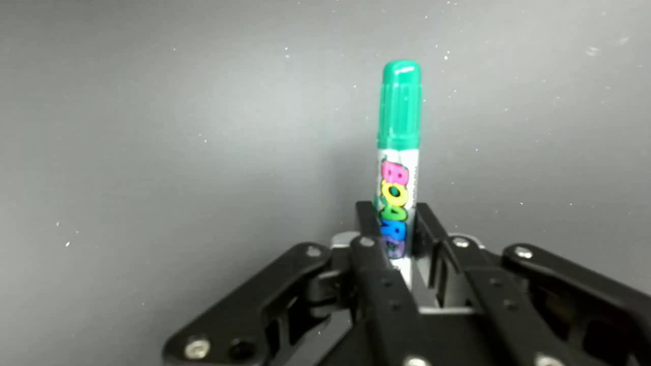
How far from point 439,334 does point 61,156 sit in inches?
9.04

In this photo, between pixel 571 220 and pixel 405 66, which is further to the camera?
pixel 571 220

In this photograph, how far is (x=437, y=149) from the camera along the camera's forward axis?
256 mm

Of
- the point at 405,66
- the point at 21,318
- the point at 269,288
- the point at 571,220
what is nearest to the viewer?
the point at 269,288

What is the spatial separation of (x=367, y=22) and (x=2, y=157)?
23.5 centimetres

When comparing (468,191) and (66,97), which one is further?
(468,191)

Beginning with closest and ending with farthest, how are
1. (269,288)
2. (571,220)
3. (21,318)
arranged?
(269,288), (21,318), (571,220)

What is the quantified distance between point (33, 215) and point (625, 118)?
403 millimetres

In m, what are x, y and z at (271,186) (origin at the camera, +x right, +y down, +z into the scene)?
(-0.036, 0.001, 0.237)

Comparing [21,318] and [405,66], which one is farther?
[21,318]

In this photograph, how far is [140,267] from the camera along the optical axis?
224 millimetres

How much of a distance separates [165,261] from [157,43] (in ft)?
0.435

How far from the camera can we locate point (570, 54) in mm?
272

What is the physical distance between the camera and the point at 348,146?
24.6cm

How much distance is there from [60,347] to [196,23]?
0.686 feet

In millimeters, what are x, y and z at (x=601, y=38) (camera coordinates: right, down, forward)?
(203, -109, 277)

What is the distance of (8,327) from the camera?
212 millimetres

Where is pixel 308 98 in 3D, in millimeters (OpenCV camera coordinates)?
(-13, -56, 242)

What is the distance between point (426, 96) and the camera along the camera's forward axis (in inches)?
10.03

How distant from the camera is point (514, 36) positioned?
266 millimetres

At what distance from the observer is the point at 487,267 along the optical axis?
10.8cm

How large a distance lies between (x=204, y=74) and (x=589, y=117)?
27.2 cm

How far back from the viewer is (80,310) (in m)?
0.218
